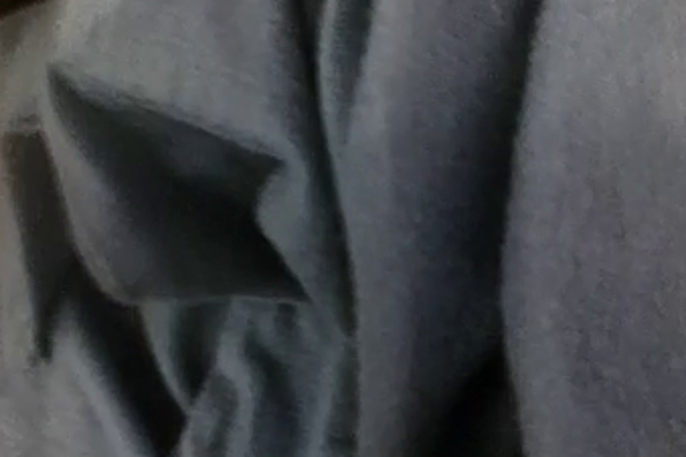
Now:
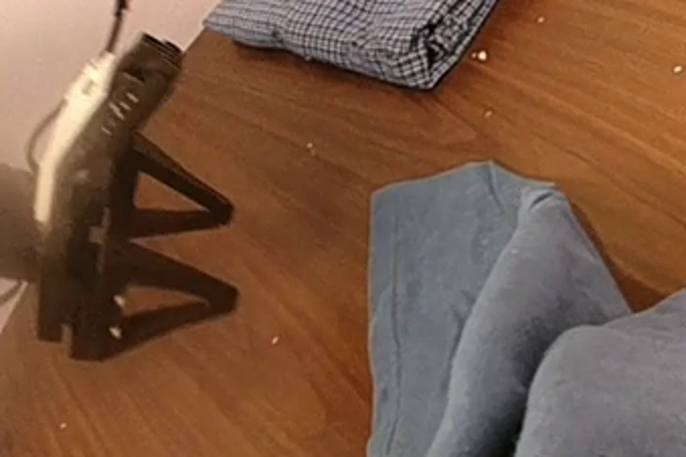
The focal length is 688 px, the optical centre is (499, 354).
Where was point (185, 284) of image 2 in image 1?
out of view
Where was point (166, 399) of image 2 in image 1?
out of view
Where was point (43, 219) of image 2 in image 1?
out of view
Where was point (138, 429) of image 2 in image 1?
out of view
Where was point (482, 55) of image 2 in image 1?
out of view
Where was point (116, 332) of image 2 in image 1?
out of view
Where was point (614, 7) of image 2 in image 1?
out of view
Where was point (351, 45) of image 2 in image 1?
out of view
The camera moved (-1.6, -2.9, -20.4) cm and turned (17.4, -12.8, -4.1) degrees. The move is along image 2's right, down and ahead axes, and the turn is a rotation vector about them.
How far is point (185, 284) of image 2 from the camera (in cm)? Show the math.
In image 1: out of view, so can't triangulate
Depth by eye ≈ 29.8 cm
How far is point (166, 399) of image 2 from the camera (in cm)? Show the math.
In image 1: out of view, so can't triangulate
Depth by eye ≈ 45.9 cm
